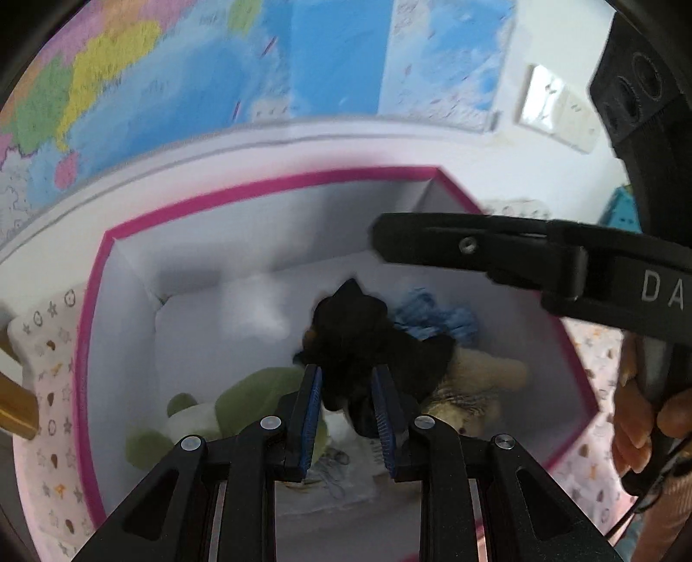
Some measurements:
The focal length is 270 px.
The vector from the surface at x=238, y=269 to the surface at x=504, y=384 has a length of 244 mm.
The vector from the surface at x=540, y=126 to the surface at x=552, y=192 has a length of 162 mm.
The vector from the surface at x=476, y=368 to the surface at x=470, y=329 has a length of 50 mm.
Out of the surface at x=476, y=368 and the surface at x=540, y=126, closest to the camera is the surface at x=476, y=368.
Between the surface at x=238, y=269 and the surface at x=487, y=221, the one lying at greater depth is the surface at x=238, y=269.
Looking at the surface at x=552, y=192 and the surface at x=504, y=384, the camera sits closer to the surface at x=504, y=384.
The surface at x=470, y=329 lies at roughly 209 mm from the camera.
